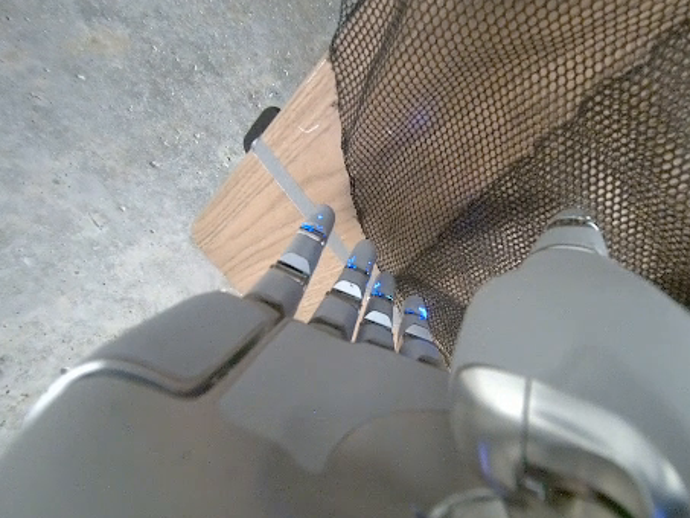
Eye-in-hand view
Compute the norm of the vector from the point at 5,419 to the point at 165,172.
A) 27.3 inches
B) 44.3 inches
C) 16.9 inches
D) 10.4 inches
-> A
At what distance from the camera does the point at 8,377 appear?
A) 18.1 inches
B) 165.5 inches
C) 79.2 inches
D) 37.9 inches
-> D
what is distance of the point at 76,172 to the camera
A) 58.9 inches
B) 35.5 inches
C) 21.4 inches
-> B
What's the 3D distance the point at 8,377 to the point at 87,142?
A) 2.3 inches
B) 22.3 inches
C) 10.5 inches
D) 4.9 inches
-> B
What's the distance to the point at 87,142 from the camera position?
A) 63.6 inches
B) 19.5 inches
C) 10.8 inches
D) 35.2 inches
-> D
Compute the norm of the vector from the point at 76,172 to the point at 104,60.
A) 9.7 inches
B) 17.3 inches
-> A
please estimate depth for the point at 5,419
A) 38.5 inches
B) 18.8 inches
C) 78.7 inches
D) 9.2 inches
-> A
